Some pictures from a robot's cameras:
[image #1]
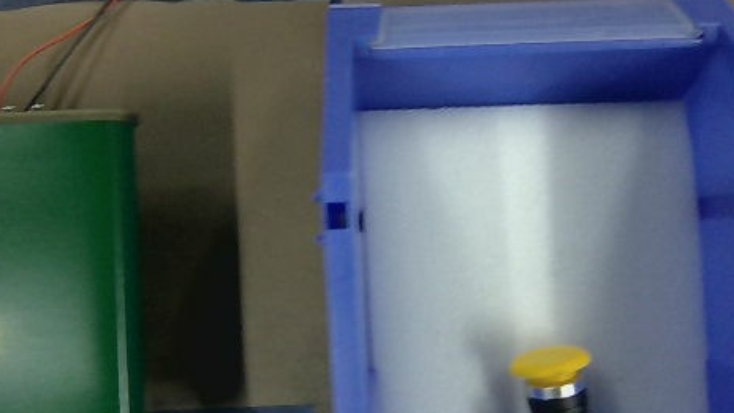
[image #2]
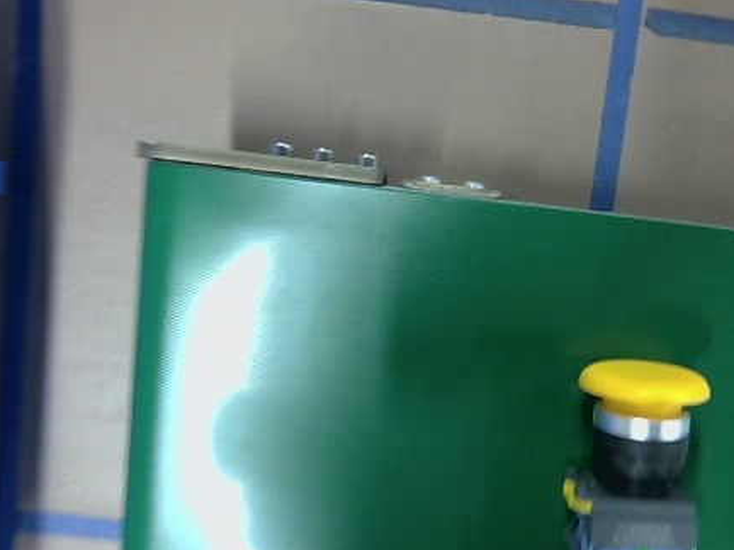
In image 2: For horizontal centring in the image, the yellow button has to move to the left.
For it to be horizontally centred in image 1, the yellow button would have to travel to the left.
